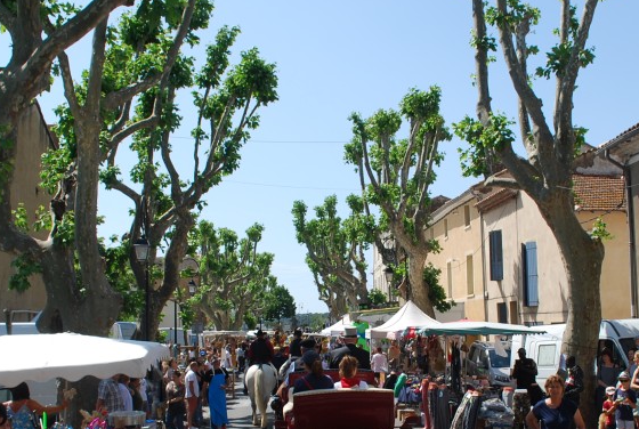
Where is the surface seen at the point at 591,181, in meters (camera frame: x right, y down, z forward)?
(9.56, -1.14, 29.67)

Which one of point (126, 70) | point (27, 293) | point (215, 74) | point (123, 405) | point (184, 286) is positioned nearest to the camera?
point (123, 405)

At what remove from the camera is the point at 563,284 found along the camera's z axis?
27189 mm

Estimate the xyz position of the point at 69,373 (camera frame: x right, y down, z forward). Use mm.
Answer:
(-2976, 1899, 10168)

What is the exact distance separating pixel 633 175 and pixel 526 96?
7.00 m

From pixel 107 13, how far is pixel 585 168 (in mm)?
24257

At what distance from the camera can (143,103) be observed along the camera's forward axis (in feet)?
69.9

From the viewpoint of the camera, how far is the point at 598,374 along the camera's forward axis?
15616mm

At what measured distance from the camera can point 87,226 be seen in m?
15.3

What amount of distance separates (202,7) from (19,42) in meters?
9.00

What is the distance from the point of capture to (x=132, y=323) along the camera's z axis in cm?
2896

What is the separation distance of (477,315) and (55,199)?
24.1 metres

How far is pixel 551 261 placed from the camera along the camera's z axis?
28.2m

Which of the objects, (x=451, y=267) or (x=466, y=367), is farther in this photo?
(x=451, y=267)

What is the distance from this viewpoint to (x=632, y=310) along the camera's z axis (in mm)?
21195

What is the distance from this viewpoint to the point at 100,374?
408 inches

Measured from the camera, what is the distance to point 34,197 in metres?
33.4

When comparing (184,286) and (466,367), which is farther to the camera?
(184,286)

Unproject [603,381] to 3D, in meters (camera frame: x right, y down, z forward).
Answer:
(5.31, 3.12, 15.53)

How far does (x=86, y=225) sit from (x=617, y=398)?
953 cm

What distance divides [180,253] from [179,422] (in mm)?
4870

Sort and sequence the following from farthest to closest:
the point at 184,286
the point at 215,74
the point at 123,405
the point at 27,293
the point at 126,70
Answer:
the point at 184,286, the point at 27,293, the point at 215,74, the point at 126,70, the point at 123,405
